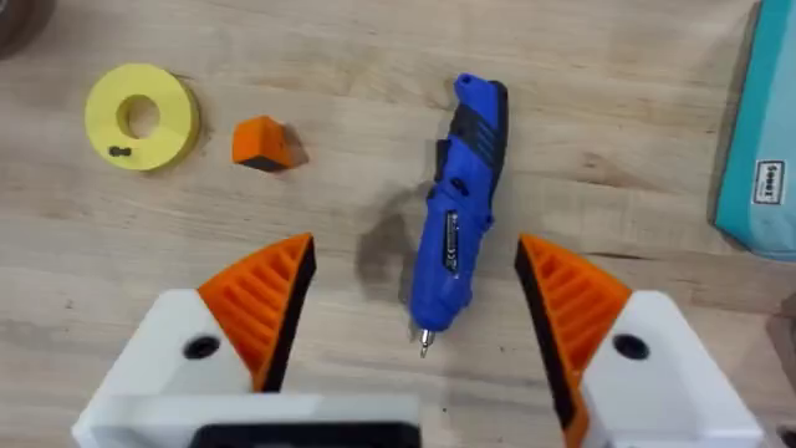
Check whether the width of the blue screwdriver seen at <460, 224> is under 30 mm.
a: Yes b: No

b: No

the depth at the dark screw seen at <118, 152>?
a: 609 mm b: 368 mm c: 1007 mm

b: 368 mm

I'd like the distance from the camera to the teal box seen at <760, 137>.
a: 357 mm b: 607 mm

a: 357 mm

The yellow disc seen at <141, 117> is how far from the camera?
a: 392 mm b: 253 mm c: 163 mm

a: 392 mm

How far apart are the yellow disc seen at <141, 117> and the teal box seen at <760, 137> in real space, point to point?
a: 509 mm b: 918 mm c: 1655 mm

a: 509 mm

